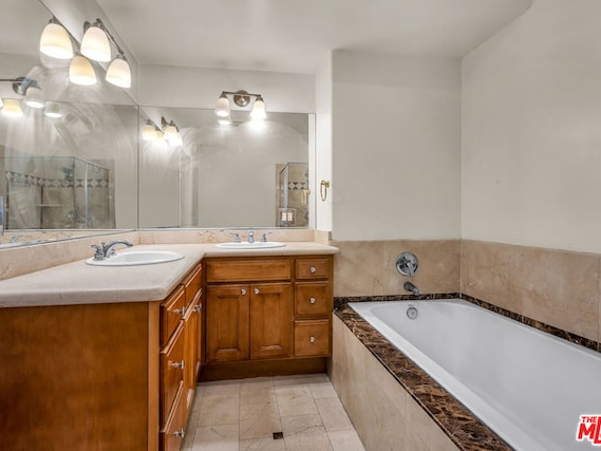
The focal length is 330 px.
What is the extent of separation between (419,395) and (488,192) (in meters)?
1.65

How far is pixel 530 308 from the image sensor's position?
1.93 m

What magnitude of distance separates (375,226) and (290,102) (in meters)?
1.28

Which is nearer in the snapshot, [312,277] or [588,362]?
[588,362]

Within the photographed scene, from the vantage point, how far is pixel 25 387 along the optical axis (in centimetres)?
100

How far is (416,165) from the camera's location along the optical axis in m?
2.48

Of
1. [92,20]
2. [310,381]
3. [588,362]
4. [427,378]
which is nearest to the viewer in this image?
[427,378]

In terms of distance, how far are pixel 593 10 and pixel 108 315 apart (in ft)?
7.98

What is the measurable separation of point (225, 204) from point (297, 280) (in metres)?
0.92

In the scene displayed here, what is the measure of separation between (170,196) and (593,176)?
8.70ft

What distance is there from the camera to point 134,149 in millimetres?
2550

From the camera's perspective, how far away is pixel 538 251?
1.88m

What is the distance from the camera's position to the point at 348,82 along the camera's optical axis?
2.38 metres

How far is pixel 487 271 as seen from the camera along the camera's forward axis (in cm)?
227

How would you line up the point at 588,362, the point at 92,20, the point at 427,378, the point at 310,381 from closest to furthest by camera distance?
the point at 427,378
the point at 588,362
the point at 92,20
the point at 310,381

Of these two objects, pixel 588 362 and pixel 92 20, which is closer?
pixel 588 362

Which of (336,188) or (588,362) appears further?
(336,188)

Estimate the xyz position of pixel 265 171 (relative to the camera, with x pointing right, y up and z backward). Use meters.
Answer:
(-0.30, 0.45, -2.75)

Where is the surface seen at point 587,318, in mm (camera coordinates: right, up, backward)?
(1363, -441, -1606)

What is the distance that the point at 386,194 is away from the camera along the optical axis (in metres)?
2.44

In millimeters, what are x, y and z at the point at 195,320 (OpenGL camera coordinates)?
(-608, -551, -1882)

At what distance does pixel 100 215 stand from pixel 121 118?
0.76m

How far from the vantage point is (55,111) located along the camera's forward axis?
61.6 inches
